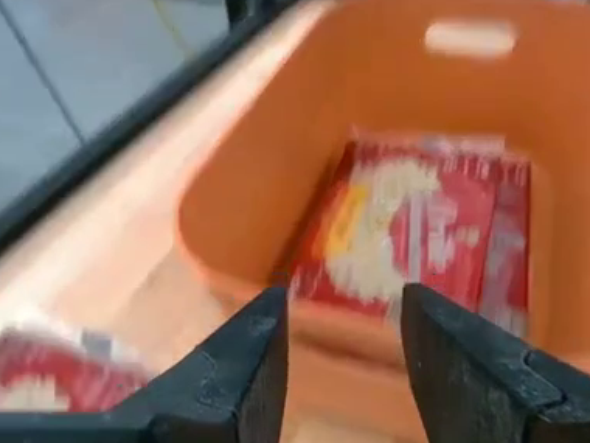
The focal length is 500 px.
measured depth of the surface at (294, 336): 19 centimetres
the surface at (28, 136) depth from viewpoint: 203 centimetres
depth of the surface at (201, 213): 22 centimetres
